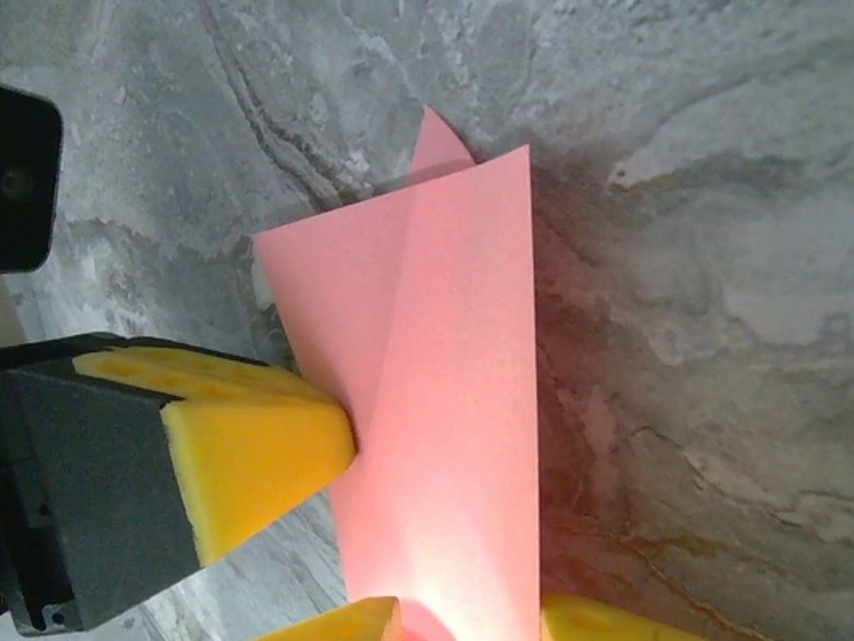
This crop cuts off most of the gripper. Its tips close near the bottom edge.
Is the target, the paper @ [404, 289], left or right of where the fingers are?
Left.
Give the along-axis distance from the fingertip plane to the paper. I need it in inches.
Approx. 1.5 in.
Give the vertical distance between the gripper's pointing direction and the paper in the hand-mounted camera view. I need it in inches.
Up by 1.6 in.
